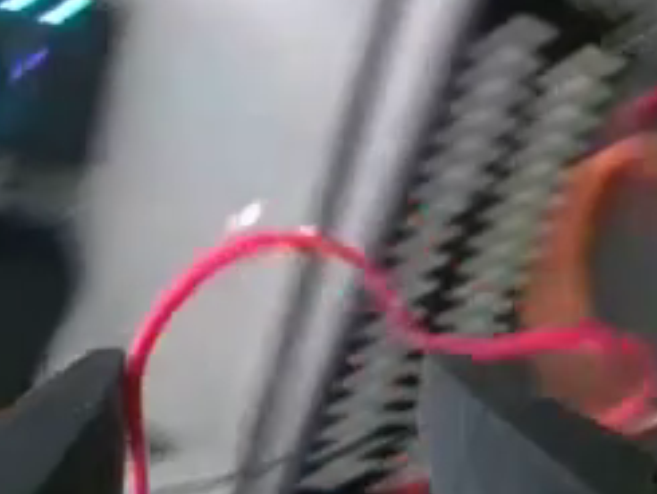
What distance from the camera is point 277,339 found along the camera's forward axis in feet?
5.709

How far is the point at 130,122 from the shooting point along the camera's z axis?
223.5cm

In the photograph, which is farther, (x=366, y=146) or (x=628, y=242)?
(x=366, y=146)

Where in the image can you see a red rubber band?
(234, 280)

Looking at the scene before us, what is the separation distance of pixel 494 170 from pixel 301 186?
1556 millimetres

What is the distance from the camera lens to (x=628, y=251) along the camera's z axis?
8.51 inches

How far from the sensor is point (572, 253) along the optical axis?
221 mm

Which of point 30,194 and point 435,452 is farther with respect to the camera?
point 30,194

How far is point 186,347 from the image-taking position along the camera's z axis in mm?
1937

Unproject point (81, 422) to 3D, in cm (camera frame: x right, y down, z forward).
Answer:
(-2.4, 1.7, 8.0)

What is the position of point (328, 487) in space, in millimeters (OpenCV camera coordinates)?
(-1, 59, 214)

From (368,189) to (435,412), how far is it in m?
1.543

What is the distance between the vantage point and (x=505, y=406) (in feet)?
0.290

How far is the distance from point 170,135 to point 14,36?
1.631 ft

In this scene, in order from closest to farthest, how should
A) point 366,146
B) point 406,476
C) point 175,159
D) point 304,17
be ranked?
1. point 406,476
2. point 366,146
3. point 304,17
4. point 175,159

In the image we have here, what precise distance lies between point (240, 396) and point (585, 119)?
5.344 feet

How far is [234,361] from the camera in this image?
5.954 feet

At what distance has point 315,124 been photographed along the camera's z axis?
1762 millimetres
